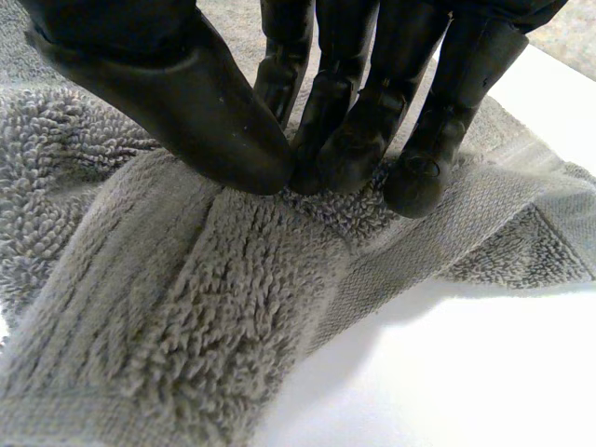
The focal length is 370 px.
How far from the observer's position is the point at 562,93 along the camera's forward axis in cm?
43.8

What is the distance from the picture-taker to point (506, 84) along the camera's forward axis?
0.407 metres

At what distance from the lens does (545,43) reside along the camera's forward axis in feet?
1.744

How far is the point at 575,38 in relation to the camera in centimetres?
51.0

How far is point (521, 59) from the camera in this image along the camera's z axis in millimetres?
478

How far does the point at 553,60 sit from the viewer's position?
1.655 feet

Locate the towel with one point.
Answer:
(187, 326)
